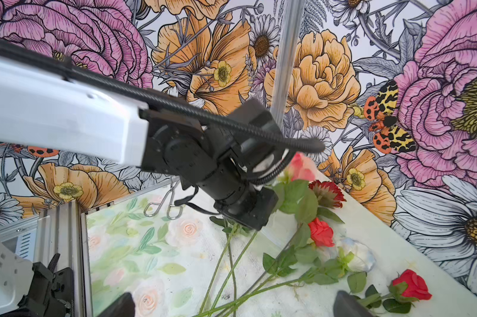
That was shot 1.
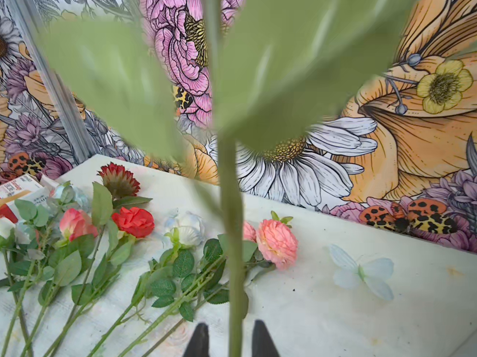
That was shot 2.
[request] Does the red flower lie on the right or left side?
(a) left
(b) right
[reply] a
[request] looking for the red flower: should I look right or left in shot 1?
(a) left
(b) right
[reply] b
